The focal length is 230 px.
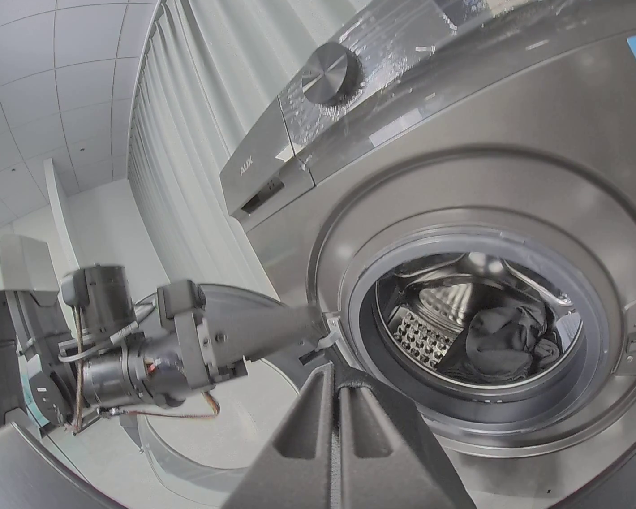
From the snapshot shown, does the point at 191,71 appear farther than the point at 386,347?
Yes

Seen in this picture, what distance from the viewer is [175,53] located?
118.9 centimetres

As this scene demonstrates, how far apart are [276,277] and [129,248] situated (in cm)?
421.3

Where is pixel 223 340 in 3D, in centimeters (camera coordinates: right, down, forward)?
(-5.7, 5.2, 13.1)

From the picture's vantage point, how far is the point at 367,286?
0.280m

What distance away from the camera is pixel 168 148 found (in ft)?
5.727

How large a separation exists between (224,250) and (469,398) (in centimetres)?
165.3

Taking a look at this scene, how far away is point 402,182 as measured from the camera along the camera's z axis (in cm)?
20.2

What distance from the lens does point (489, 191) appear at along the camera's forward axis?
6.11 inches

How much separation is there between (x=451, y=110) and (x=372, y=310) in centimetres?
29.7

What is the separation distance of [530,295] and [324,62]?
0.569 m

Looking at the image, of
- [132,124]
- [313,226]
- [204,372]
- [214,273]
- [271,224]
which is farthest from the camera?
[132,124]

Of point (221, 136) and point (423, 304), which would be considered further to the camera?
point (221, 136)

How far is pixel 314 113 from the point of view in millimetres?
211

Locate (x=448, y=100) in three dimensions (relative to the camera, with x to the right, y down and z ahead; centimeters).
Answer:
(9.5, -11.4, 13.6)

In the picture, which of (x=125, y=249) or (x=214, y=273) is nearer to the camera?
(x=214, y=273)

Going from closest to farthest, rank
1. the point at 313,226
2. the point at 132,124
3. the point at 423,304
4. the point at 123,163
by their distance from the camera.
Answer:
the point at 313,226
the point at 423,304
the point at 132,124
the point at 123,163

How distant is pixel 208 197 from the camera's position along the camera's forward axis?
1.522 m

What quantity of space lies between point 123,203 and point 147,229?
2.102ft

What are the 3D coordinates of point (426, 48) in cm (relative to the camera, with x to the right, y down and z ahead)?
(7.7, -14.9, 12.1)

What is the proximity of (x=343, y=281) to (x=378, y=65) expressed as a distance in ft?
0.818

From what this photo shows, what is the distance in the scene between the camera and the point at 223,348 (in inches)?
5.09

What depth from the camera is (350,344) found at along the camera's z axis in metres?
0.360
